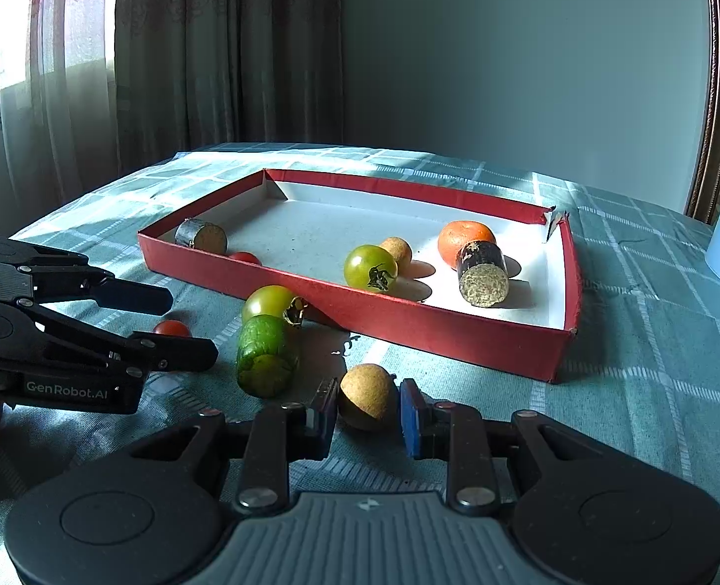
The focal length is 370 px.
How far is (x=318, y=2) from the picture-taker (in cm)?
104.1

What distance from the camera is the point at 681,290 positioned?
255 millimetres

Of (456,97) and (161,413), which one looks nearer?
(161,413)

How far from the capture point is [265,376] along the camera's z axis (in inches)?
6.54

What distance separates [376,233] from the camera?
1.061 ft

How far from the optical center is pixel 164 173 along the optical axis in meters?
0.553

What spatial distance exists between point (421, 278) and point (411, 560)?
23.2cm

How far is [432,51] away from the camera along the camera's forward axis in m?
1.001

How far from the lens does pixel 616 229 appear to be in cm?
36.6

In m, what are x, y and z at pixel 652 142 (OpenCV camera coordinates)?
(0.783, -0.410, 0.705)

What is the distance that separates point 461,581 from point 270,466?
0.042m

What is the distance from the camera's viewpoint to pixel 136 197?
44.8 cm

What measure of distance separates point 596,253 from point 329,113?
1.228 meters

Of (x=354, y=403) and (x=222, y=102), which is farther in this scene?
(x=222, y=102)

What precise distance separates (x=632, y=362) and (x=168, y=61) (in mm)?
1129

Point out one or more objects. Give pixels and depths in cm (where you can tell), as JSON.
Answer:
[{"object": "red cherry tomato", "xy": [172, 327]}, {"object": "tan ball", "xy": [367, 402], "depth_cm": 13.3}, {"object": "red box", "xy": [451, 329], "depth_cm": 18.3}, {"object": "green tomato", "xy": [370, 267], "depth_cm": 22.8}]

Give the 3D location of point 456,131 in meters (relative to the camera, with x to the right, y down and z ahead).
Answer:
(0.307, -0.520, 1.088)

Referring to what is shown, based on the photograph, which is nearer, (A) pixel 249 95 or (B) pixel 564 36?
(B) pixel 564 36
